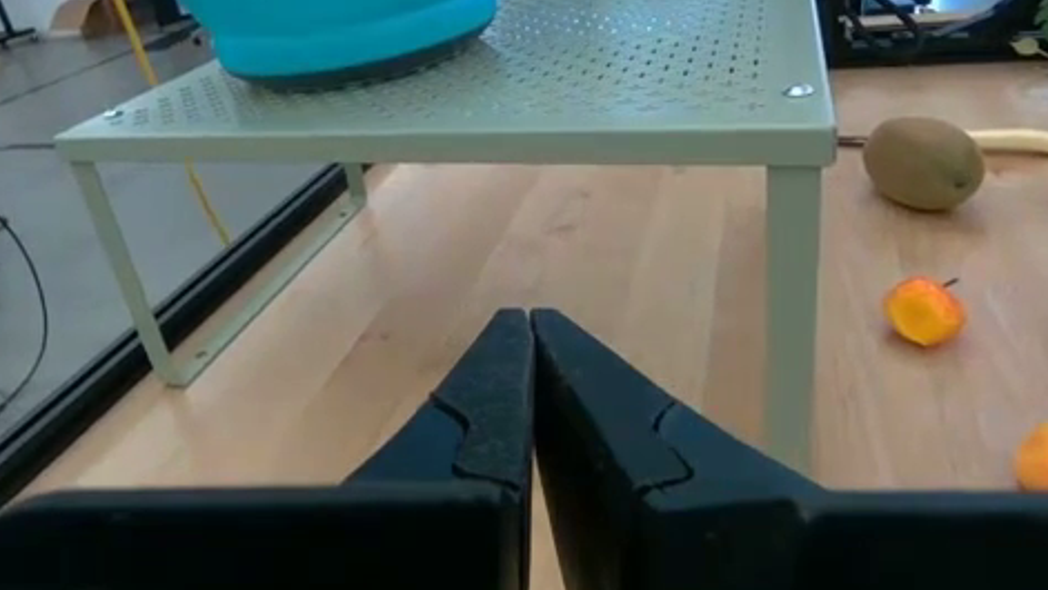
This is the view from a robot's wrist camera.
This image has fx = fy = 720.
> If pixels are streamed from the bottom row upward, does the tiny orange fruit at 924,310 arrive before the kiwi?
yes
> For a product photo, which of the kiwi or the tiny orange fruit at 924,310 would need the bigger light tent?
the kiwi
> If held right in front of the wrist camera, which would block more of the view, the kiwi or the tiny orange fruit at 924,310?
the kiwi
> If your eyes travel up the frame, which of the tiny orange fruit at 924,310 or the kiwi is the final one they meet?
the kiwi
